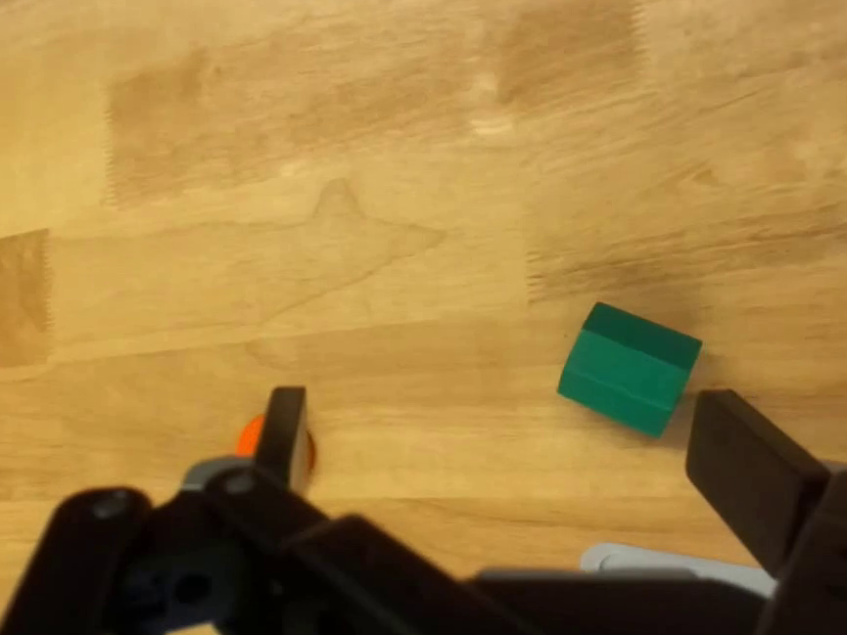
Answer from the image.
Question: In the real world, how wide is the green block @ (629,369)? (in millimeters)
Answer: ~39 millimeters

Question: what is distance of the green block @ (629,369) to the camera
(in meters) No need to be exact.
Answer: ~0.24 meters

